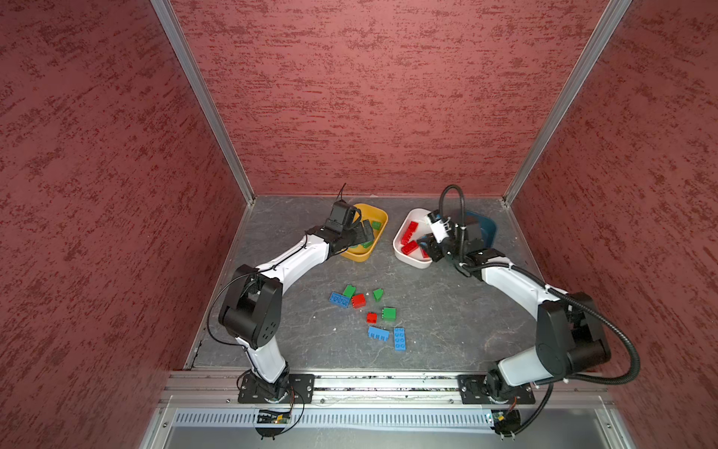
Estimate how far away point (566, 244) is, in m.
0.916
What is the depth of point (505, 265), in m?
0.603
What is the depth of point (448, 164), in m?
1.122
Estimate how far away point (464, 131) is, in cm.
100.5
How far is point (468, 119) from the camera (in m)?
0.968
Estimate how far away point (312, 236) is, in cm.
64.7
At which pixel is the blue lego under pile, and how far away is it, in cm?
(342, 301), 91.0 cm
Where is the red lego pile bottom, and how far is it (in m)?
(359, 301), 0.918 m
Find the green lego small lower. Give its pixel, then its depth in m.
(378, 294), 0.916 m
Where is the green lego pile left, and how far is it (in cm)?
(349, 290), 92.2 cm
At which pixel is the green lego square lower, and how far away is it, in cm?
(388, 314), 87.7 cm
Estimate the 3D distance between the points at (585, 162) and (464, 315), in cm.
60.8
